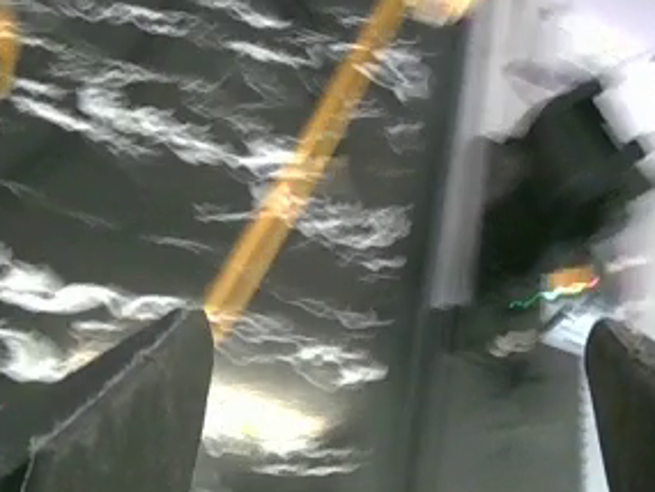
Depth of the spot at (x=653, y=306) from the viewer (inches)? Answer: Approximately 26.7 inches
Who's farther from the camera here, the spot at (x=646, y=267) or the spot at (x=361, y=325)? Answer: The spot at (x=646, y=267)
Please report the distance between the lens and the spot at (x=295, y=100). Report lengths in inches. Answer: Approximately 25.6 inches
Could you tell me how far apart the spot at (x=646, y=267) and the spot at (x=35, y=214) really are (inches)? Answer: Approximately 18.0 inches
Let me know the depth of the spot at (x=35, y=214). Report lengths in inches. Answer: Approximately 20.6 inches
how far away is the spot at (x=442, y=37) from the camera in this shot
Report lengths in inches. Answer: Approximately 29.9 inches
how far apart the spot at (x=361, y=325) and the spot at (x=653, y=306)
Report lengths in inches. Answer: Approximately 10.1 inches
